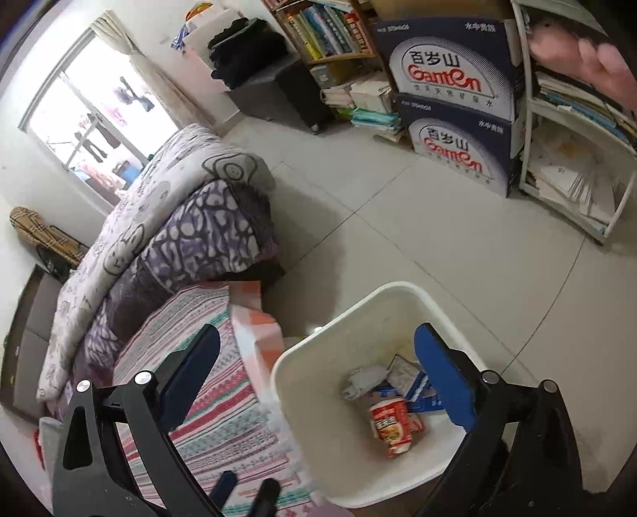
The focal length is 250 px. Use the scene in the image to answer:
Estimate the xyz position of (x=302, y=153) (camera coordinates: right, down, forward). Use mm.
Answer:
(-77, -514, 1101)

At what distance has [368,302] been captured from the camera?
0.292 m

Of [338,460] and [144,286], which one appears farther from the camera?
[144,286]

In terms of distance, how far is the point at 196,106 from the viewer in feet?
5.863

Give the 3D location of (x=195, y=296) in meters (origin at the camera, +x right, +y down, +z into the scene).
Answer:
(-0.267, 0.079, 0.480)

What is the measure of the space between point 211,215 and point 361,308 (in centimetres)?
38.6

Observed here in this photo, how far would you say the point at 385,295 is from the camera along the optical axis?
0.954 feet

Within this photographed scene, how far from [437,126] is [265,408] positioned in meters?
0.747

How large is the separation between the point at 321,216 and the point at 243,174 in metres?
0.312

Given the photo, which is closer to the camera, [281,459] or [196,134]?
[281,459]

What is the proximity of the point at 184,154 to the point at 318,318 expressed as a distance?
693 mm

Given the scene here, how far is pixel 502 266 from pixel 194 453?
2.394 feet

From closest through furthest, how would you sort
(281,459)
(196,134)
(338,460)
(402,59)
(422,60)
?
(281,459), (338,460), (422,60), (402,59), (196,134)

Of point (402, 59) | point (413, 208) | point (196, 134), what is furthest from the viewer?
point (196, 134)

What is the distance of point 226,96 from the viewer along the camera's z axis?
1869 mm

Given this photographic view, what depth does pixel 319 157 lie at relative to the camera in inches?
39.70

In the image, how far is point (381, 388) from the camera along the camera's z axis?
42.2 cm

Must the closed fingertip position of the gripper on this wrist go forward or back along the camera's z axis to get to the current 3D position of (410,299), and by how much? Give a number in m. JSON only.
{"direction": "forward", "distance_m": 0.156}

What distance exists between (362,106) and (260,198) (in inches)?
21.01

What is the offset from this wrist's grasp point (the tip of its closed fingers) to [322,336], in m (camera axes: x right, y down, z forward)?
(0.004, 0.060, 0.171)

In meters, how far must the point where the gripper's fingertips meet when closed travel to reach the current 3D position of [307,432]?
0.225

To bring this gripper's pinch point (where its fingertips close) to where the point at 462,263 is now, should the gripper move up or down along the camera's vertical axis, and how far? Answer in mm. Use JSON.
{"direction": "up", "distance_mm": 30}

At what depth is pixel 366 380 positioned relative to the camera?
1.362ft

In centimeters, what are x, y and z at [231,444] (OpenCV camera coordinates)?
(-12.5, 26.3, 26.1)

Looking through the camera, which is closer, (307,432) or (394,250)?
(307,432)

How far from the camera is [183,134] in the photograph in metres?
1.150

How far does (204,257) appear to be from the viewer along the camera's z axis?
1.693ft
